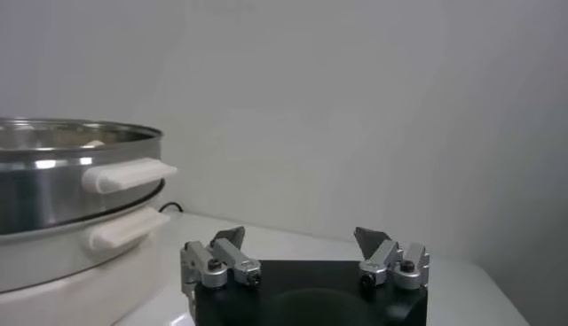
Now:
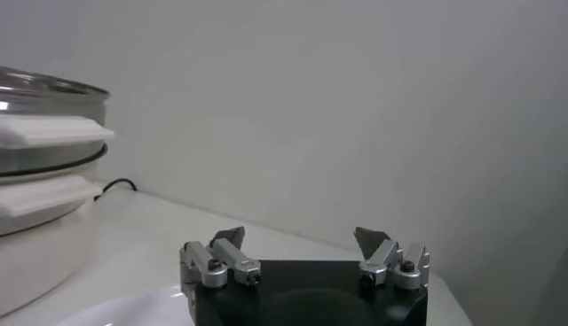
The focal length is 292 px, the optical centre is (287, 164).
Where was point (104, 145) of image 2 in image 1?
[162, 177]
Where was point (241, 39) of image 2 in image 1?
[265, 64]
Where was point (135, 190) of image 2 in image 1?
[181, 211]
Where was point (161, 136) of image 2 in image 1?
[201, 160]
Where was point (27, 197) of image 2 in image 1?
[120, 230]
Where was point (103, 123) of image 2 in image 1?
[162, 160]
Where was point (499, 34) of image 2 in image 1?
[513, 29]
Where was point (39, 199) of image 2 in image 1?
[128, 232]
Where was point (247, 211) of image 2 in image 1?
[286, 221]
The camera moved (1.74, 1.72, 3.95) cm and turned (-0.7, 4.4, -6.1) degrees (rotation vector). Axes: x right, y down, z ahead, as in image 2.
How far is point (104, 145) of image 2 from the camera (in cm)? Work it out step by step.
In image 1: (162, 177)
Lens distortion: small
Corrected for the turn = (162, 177) rotated by (0.7, -4.4, 6.1) degrees = (134, 159)
Shift in x = 134 − 104 = 30 px
Pixels from centre = 134 − 287 = -153 px
Depth = (focal length × move right − pixels from centre × move ahead) ÷ shift = (292 × 1.74 − (-153) × 3.95) ÷ 30 = (508.08 − (-604.35)) ÷ 30 = 1112.43 ÷ 30 = 37.1 cm
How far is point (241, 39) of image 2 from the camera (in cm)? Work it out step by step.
In image 1: (265, 64)
Lens distortion: small
Corrected for the turn = (265, 64) rotated by (0.7, -4.4, 6.1) degrees = (253, 56)
Shift in y = 56 − 39 = 17 px
Pixels from centre = 56 − 164 = -108 px
Depth = (focal length × move down − pixels from centre × move ahead) ÷ shift = (292 × 1.72 − (-108) × 3.95) ÷ 17 = (502.24 − (-426.6)) ÷ 17 = 928.84 ÷ 17 = 54.6 cm
